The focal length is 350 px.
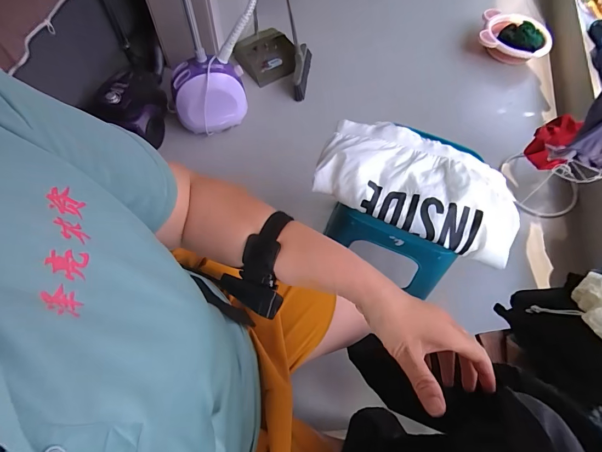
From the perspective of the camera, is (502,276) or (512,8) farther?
(512,8)

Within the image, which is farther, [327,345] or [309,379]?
[309,379]

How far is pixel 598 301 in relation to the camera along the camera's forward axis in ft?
1.932

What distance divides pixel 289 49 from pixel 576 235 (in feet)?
4.361

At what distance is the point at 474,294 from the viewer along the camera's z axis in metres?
1.356

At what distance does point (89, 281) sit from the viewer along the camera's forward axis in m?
0.211

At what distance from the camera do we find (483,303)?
1.329 m

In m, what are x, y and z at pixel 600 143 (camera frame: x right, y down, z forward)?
(0.841, -0.232, 0.976)

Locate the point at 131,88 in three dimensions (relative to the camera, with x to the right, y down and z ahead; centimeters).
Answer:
(-56.7, -46.3, 116.7)

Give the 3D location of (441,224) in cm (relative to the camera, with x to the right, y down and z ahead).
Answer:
(27.9, -0.4, 69.2)

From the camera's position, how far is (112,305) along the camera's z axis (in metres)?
0.218

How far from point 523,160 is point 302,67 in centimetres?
95.9

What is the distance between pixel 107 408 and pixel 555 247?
4.895 feet

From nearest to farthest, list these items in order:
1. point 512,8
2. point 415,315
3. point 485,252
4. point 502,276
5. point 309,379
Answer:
1. point 415,315
2. point 485,252
3. point 309,379
4. point 502,276
5. point 512,8

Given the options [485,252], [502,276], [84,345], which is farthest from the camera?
[502,276]

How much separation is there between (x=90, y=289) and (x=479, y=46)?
1.839 meters

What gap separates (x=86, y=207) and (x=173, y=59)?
143.2cm

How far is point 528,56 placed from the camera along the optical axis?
1.510m

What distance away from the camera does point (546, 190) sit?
131.6 cm

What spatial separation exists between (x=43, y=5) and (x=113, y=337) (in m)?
1.194

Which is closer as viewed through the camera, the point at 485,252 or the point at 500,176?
the point at 485,252

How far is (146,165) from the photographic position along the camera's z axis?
32.4 cm

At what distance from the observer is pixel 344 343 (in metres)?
0.616
